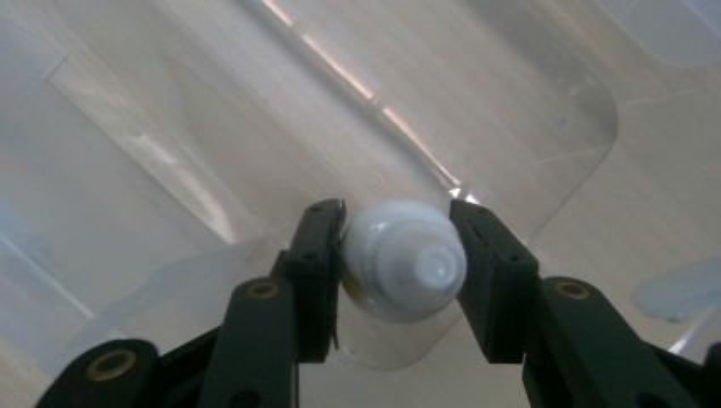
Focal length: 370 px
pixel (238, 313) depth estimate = 6 centimetres
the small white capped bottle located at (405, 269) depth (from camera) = 7 centimetres
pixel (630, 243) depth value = 18 centimetres
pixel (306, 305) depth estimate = 7 centimetres
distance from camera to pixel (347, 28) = 17 centimetres
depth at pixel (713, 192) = 18 centimetres
